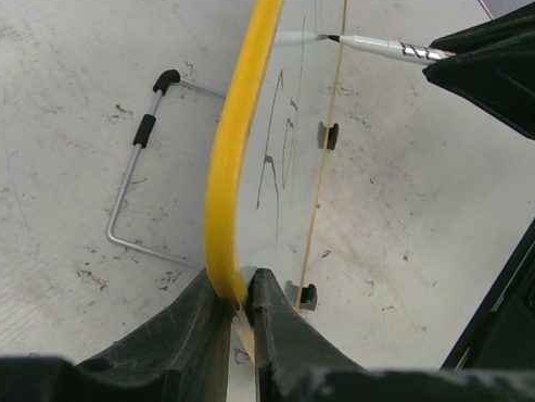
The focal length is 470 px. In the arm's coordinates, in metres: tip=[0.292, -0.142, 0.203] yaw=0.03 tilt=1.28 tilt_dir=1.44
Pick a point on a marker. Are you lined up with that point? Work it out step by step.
Marker: pixel (399, 50)
Spot straight below the gripper: (109, 339)
Gap right in the image ≈ 0.119 m
Gap up in the image ≈ 0.161 m
Image right, in the arm's axes = (cos(yaw), sin(yaw)) = (cos(0.03), sin(0.03)) = (1.000, 0.030)
Image up, in the arm's axes = (-sin(yaw), cos(yaw)) = (-0.030, 1.000)
Move = gap right × image right + gap up × image up = 0.119 × (1.000, 0.030) + 0.161 × (-0.030, 1.000) = (0.114, 0.165) m
Goal = tip + move = (0.292, -0.142) + (0.114, 0.165) = (0.406, 0.023) m
Length of the move = √(0.114² + 0.165²) = 0.201 m
Lined up (within 0.02 m)? 0.201 ≥ 0.02, so no
